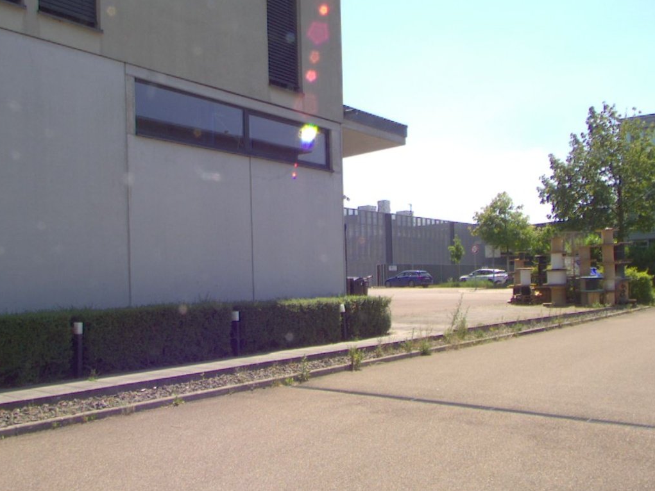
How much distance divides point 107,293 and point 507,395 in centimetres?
621

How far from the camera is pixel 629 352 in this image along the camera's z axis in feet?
39.4

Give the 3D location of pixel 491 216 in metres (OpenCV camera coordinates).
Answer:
(11.83, -1.93, 47.34)

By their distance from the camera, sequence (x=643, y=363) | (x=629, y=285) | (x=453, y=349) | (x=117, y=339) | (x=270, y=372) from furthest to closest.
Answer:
1. (x=629, y=285)
2. (x=453, y=349)
3. (x=643, y=363)
4. (x=270, y=372)
5. (x=117, y=339)

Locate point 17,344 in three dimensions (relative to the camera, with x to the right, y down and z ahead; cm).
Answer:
(-388, 119, 751)

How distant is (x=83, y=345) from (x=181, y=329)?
1737mm

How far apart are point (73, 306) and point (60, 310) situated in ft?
1.14

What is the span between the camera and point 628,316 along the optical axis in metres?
21.8

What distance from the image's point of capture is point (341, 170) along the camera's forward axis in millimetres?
15001

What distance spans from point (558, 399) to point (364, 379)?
290 centimetres

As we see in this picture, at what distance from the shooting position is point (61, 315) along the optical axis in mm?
8101

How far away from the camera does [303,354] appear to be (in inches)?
412

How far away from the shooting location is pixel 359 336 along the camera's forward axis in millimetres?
13322

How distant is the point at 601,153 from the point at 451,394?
31849 millimetres

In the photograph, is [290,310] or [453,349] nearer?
[290,310]

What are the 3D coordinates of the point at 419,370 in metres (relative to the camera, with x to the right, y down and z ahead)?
(1.46, 1.94, 10.27)

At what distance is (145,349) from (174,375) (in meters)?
0.93

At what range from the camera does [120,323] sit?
28.5 feet

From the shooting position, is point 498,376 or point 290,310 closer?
point 498,376

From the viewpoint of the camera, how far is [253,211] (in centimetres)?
1263

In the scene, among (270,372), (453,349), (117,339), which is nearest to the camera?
(117,339)

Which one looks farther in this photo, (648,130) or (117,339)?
(648,130)

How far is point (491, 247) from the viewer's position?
47.9m
